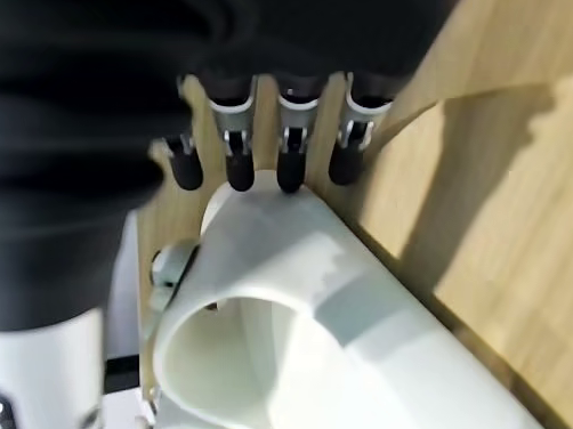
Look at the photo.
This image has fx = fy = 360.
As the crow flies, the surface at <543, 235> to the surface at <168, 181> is 19.8 centimeters.
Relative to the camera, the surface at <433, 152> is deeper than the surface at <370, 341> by 3.2 centimeters.
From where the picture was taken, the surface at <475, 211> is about 12.0 centimeters away.
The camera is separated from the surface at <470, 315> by 12.5 centimeters.
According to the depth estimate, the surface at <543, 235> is 10.4 centimeters from the camera.
